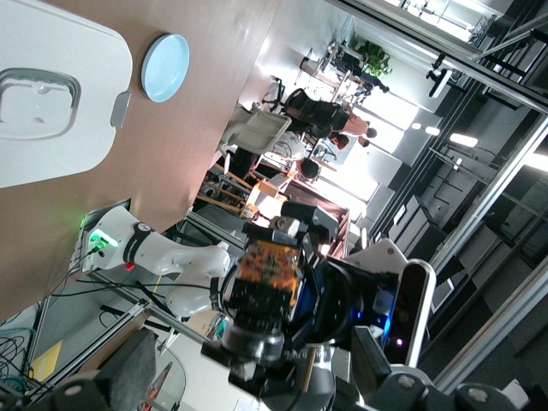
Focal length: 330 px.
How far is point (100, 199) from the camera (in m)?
0.963
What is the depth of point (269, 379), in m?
0.270
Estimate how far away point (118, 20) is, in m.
0.683
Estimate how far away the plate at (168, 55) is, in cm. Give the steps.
Real size ≈ 18.1 cm
Opposite edges: (154, 100), (175, 34)
Size in pixels = √((175 − 154)² + (100 − 34)²) = 69 px
Depth = focal length × real size / size in pixels = 330 × 18.1 / 69 = 86.6 cm
